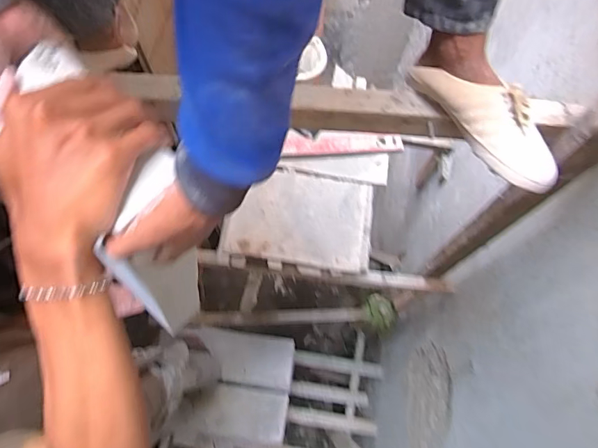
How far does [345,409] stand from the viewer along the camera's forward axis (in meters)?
2.472

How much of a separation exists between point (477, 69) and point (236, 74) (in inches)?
17.65

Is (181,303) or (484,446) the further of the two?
(484,446)

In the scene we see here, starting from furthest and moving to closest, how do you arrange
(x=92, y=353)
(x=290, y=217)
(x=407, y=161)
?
(x=407, y=161), (x=290, y=217), (x=92, y=353)

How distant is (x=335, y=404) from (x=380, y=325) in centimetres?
82.5

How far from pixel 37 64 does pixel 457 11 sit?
0.468m

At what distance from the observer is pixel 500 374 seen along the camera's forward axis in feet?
3.376

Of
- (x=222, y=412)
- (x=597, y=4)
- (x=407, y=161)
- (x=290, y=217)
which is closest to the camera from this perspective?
(x=597, y=4)

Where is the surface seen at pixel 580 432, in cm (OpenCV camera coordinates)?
(47.2, 34.8, 72.2)

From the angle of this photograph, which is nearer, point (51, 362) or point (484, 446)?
point (51, 362)

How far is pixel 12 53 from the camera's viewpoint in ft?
1.237

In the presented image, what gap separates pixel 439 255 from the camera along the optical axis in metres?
1.273

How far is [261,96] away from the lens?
0.256 meters

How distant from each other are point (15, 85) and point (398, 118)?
0.495 m

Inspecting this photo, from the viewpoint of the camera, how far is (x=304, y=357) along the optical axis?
105.04 inches

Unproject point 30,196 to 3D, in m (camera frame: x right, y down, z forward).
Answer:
(-0.189, -0.019, 0.304)

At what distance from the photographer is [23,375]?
686 mm

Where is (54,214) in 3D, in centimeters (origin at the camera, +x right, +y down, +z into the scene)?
(-17.3, -0.7, 30.5)

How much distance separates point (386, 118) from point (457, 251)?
1.960ft

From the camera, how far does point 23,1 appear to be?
1.187 ft

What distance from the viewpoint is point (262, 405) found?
202.7 cm

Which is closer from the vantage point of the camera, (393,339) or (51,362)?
(51,362)
